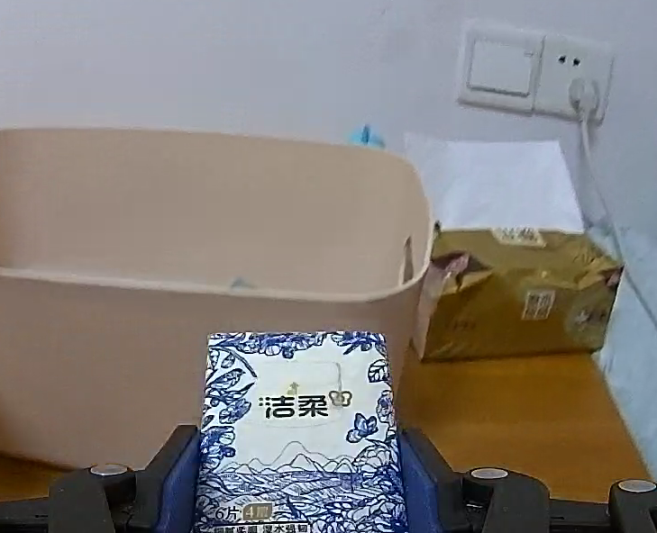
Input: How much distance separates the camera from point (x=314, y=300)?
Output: 0.235 meters.
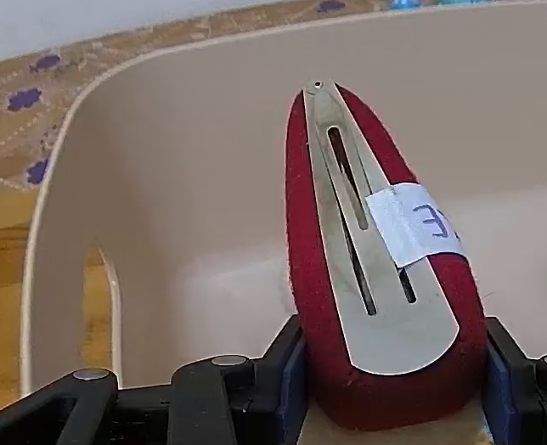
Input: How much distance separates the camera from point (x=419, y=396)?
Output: 0.115 meters.
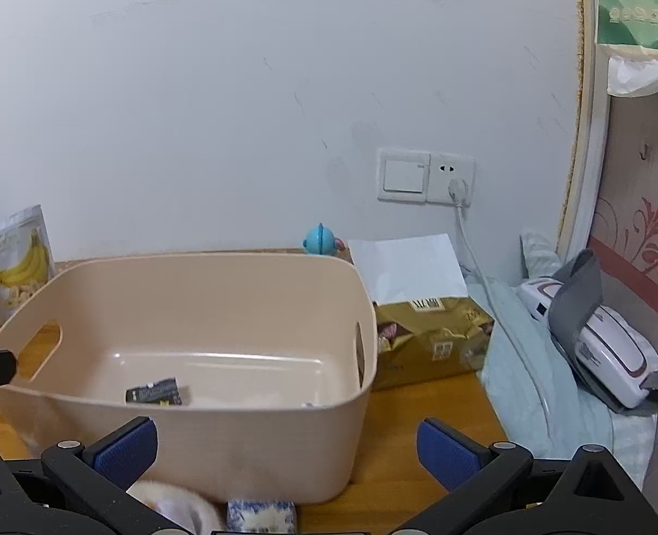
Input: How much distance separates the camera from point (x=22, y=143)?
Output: 0.562 meters.
